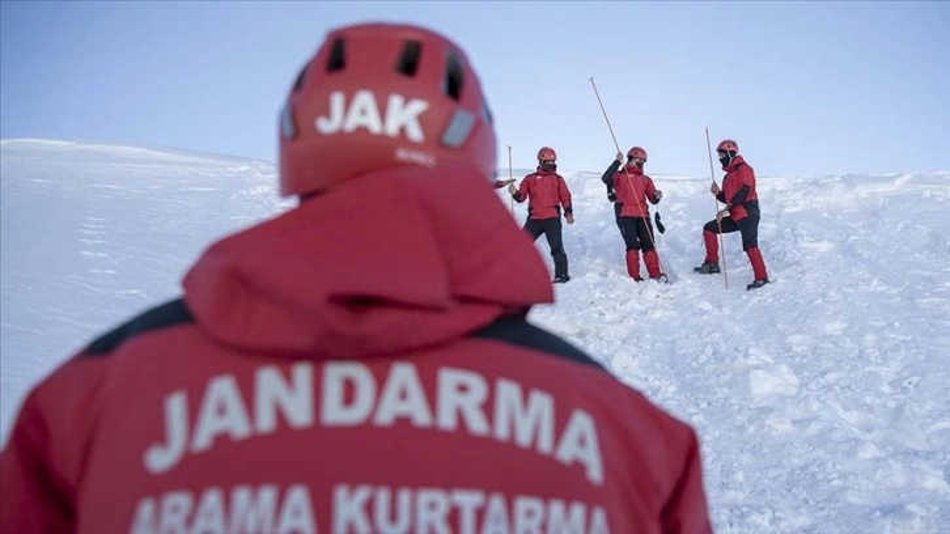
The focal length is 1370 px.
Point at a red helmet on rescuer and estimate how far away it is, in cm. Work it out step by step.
Location: (382, 107)
Opposite edges: (280, 128), (479, 89)
Apparent size = √((479 − 280)² + (128 − 89)²) = 203 px
True size ≈ 22.6 cm
Depth = focal length × true size ÷ apparent size = 1370 × 22.6 ÷ 203 = 152.5 cm
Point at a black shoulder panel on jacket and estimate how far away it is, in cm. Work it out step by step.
Location: (534, 339)
Opposite edges: (486, 326), (605, 369)
Apparent size = √((605 − 486)² + (369 − 326)²) = 127 px
True size ≈ 13.5 cm
Depth = focal length × true size ÷ apparent size = 1370 × 13.5 ÷ 127 = 145.6 cm
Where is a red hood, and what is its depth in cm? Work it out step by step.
Location: (369, 268)
Opposite edges: (186, 300), (531, 242)
Apparent size = √((531 − 186)² + (300 − 242)²) = 350 px
True size ≈ 36.3 cm
Depth = focal length × true size ÷ apparent size = 1370 × 36.3 ÷ 350 = 142.1 cm
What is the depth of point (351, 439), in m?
1.404
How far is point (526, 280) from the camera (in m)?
1.456
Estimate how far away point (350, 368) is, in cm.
141.5
